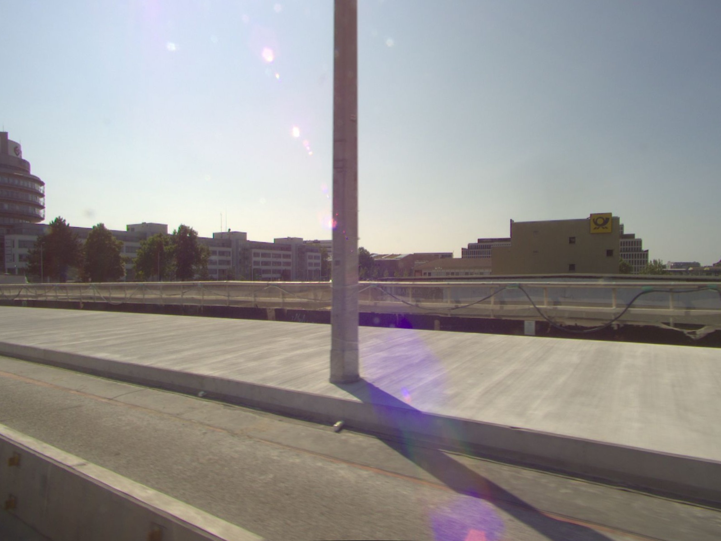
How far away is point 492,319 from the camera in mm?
10082

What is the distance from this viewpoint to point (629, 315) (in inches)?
339

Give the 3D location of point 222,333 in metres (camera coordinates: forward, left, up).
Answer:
(10.34, 3.22, -1.42)

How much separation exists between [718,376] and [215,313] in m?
13.6

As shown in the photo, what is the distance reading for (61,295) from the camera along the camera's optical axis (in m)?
21.3

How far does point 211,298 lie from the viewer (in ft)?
50.3

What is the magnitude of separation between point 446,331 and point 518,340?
6.97 ft

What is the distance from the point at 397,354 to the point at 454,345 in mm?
1328

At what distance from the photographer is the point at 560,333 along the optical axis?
928 cm

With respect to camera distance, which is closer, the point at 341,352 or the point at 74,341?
the point at 341,352

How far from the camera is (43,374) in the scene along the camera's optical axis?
7620 mm

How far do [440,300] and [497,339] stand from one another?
7.19ft

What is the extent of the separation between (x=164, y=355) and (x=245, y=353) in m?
1.40

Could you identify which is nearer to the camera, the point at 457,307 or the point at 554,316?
the point at 554,316

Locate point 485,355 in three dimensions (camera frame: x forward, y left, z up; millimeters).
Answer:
(7231, -2044, -1334)

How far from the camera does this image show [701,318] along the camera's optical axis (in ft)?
26.3

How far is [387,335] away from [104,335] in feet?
21.9

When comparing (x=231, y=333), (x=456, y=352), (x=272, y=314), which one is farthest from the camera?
(x=272, y=314)

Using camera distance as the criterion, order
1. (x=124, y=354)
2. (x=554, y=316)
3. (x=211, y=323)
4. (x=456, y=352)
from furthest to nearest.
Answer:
(x=211, y=323) > (x=554, y=316) > (x=124, y=354) > (x=456, y=352)

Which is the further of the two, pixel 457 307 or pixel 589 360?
pixel 457 307

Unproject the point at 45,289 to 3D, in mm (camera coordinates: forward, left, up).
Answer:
(22334, 15855, -913)

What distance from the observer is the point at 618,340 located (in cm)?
874

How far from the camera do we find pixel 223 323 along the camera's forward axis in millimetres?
12353
